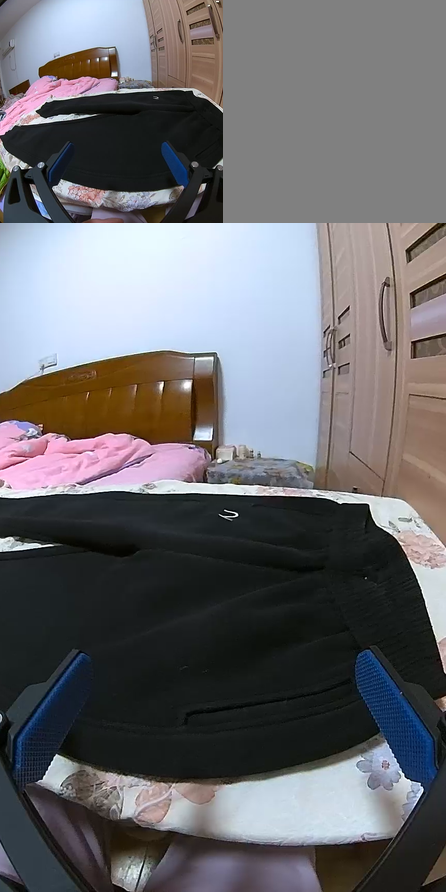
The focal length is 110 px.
From where the picture was taken, the floral bedsheet at (101, 194) is about 5.9 inches away.
From where the picture was taken, the wooden headboard at (79, 65) is about 67.8 inches away.
From where the picture was taken, pixel (107, 160) is about 8.0 inches away.
From where the picture was taken, the black pants at (118, 137) is about 10.0 inches away.
